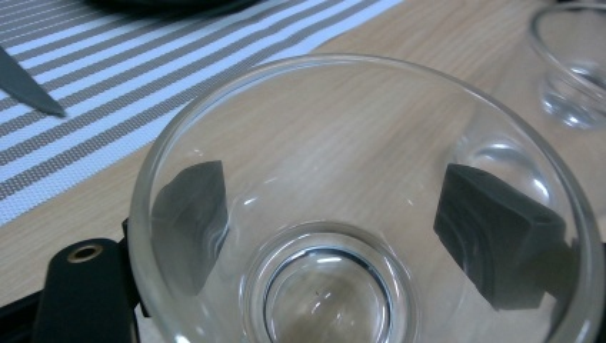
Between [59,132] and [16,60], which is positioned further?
[16,60]

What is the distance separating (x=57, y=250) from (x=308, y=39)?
0.703ft

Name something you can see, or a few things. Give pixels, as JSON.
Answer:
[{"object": "glass", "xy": [358, 207]}]

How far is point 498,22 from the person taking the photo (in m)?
0.282

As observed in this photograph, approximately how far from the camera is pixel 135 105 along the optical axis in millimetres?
196

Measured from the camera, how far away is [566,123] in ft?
0.664

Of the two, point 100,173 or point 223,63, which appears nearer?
point 100,173

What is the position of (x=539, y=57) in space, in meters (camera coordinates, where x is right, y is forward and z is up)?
(0.193, 0.248, 0.092)

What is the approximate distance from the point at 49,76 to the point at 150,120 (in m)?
0.088

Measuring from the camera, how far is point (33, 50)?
0.224 meters

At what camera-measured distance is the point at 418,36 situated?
0.860 feet

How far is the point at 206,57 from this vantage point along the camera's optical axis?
229 millimetres

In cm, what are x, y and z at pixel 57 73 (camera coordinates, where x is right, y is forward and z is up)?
(-16.7, 21.0, 6.7)

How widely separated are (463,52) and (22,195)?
309 mm

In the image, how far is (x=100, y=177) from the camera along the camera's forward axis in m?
0.163

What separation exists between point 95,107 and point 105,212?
80mm

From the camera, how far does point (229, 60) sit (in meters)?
0.228

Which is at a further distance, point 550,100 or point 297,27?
point 297,27
